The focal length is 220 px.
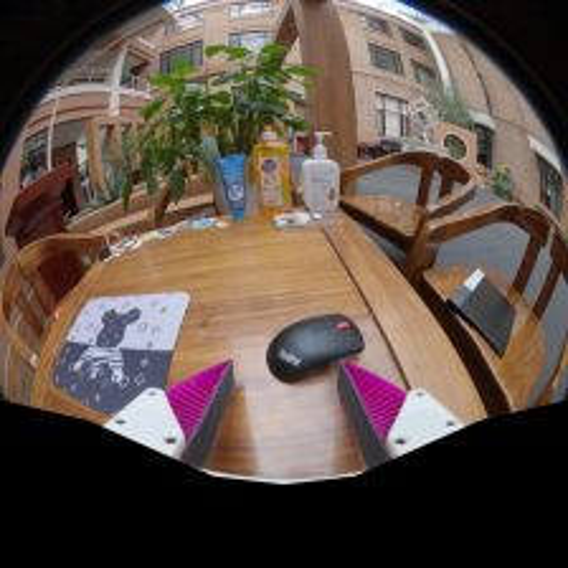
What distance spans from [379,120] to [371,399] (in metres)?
8.403

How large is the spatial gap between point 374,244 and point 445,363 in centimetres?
25.8

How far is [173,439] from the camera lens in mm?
62

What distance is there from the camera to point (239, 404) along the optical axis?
176 millimetres

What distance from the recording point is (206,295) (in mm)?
302

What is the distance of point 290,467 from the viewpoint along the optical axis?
0.415 ft

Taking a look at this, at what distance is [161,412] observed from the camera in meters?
0.079

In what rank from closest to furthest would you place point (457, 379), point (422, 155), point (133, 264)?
point (457, 379) → point (133, 264) → point (422, 155)

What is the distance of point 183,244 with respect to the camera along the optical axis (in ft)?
1.452

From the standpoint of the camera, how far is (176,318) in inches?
10.45

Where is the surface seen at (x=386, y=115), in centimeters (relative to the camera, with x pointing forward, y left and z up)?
(531.1, -354.6, 581.6)

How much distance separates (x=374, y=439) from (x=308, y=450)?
3.72 inches

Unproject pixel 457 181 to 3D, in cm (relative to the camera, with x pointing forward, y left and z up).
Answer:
(81.6, -94.7, 55.7)

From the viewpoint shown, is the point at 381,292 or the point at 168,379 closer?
the point at 168,379

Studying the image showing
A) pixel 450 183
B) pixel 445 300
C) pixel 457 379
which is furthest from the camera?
pixel 450 183

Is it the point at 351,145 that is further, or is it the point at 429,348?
the point at 351,145

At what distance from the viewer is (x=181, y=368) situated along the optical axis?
0.677ft

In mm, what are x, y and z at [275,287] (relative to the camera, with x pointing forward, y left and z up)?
(307, 13, -6)

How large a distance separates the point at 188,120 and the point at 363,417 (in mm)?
1008

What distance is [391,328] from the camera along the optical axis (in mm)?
230

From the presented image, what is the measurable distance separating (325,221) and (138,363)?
42.8 centimetres

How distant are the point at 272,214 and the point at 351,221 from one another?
18.6cm

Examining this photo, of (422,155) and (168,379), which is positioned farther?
(422,155)
